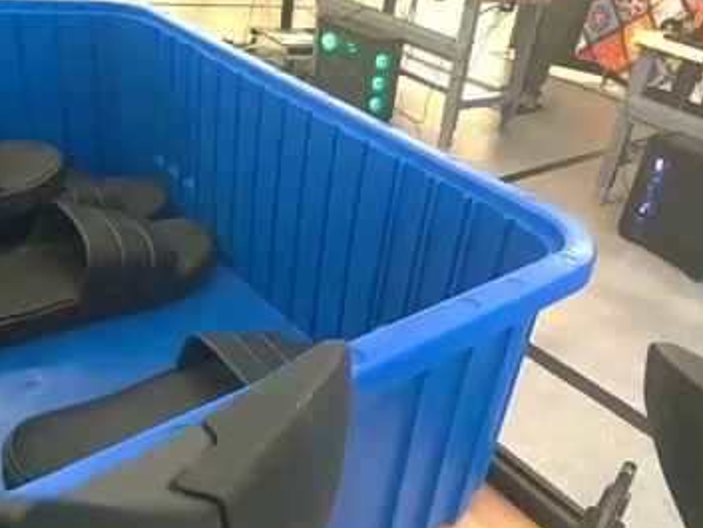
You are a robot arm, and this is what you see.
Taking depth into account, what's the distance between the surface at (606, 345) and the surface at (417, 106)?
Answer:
around 214 centimetres
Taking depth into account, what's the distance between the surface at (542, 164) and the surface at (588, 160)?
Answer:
around 36 centimetres
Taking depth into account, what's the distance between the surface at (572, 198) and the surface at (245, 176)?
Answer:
around 293 centimetres
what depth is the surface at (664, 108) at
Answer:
around 281 centimetres
